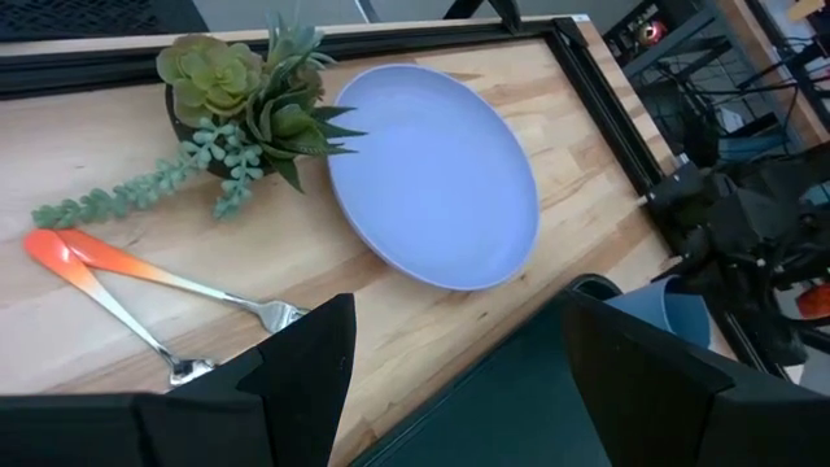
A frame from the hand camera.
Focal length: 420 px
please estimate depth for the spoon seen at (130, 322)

About 277 millimetres.

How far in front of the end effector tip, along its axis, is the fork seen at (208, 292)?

About 177 millimetres.

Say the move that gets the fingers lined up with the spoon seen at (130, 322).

Left 203 millimetres, then down 92 millimetres.

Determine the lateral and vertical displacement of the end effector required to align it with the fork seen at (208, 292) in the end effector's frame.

Left 165 millimetres, then down 87 millimetres.

